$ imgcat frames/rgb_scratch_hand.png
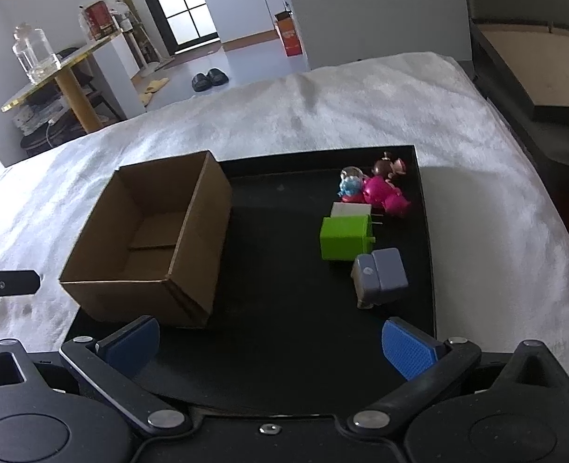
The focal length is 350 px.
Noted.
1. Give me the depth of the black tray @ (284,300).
The black tray @ (284,300) appears at a camera distance of 0.331 metres.
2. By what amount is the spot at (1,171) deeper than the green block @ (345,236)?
The additional distance from the camera to the spot at (1,171), beyond the green block @ (345,236), is 0.671 metres.
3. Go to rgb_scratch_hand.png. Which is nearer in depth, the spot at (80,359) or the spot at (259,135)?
Of the spot at (80,359) and the spot at (259,135), the one in front from the camera's view is the spot at (80,359).
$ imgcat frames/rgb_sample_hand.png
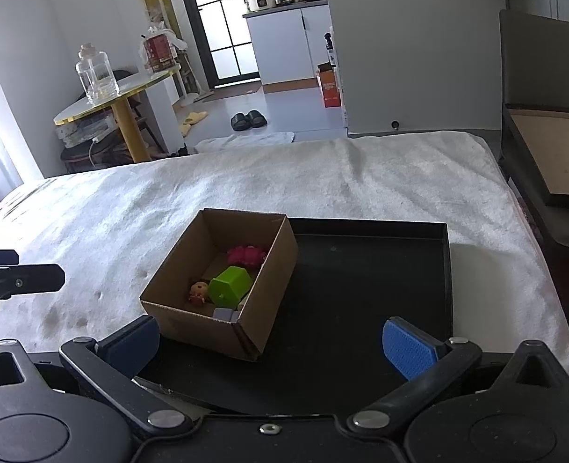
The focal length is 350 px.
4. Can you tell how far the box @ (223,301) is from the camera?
From the viewpoint of this photo, the box @ (223,301) is 0.447 metres away.
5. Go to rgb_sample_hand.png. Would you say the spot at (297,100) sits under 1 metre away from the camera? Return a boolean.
False
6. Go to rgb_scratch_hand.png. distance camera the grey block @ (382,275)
The grey block @ (382,275) appears at a camera distance of 0.283 metres.
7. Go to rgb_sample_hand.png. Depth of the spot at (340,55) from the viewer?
The distance between the lens and the spot at (340,55) is 1.439 metres.
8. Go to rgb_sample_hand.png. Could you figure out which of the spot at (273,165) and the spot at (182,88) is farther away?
Of the spot at (273,165) and the spot at (182,88), the more remote from the camera is the spot at (182,88).
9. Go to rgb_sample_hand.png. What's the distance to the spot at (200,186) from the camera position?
The range from the camera to the spot at (200,186) is 0.799 metres.
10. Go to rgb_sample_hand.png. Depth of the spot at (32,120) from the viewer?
From the lens, the spot at (32,120) is about 1.362 metres away.
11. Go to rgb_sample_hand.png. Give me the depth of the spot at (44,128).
The distance between the lens and the spot at (44,128) is 1.437 metres.
